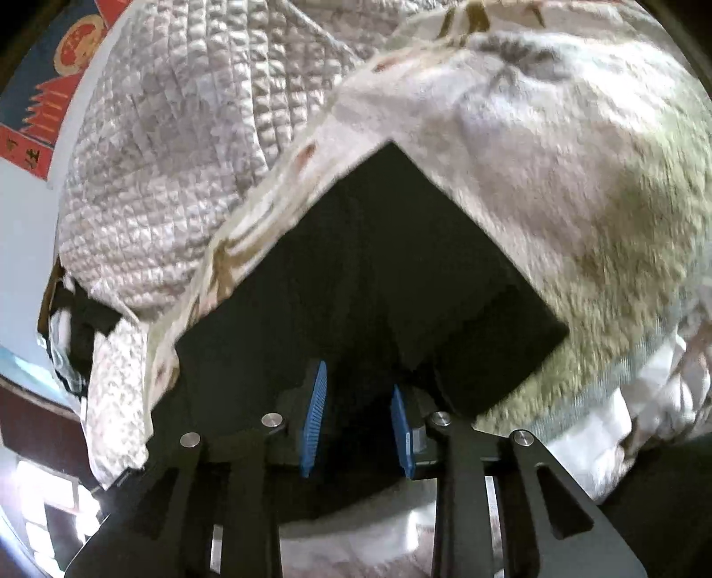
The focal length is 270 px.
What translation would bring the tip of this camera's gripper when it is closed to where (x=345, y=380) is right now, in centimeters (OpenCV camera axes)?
(-0.5, 0.4, 0.1)

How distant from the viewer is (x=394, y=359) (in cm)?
11.8

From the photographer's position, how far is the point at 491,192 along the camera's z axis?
0.413 feet

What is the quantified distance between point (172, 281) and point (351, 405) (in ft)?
1.952

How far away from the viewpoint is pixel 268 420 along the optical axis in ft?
0.256

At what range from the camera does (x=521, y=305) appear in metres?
0.093

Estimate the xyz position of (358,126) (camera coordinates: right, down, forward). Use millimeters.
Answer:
(4, -189, 259)

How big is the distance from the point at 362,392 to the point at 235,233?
0.365m

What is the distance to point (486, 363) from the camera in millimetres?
97

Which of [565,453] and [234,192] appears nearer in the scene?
[565,453]

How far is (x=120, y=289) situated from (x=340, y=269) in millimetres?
679

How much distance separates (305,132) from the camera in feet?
1.168

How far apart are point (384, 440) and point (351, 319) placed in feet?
0.207

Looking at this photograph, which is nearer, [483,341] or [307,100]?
[483,341]

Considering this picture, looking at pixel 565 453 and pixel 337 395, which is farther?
pixel 337 395

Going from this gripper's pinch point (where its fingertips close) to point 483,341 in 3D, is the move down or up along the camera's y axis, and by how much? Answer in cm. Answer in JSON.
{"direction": "up", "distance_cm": 1.9}

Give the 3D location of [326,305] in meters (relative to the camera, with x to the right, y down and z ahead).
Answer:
(-0.016, 0.004, 0.156)

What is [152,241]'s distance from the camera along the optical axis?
18.53 inches

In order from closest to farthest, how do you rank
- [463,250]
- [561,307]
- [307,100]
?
[561,307] < [463,250] < [307,100]

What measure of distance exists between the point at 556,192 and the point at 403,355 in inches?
4.18

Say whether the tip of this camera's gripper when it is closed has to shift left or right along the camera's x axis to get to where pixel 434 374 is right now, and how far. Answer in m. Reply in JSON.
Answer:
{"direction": "right", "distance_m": 0.032}

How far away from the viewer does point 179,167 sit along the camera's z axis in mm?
404

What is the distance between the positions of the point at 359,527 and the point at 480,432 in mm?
105

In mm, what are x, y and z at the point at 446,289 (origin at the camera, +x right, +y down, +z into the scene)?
(39, -4, 113)

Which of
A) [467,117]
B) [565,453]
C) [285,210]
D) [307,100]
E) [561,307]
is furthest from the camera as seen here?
[307,100]

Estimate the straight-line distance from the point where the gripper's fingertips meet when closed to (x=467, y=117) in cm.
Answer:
17.6

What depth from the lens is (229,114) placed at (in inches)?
13.49
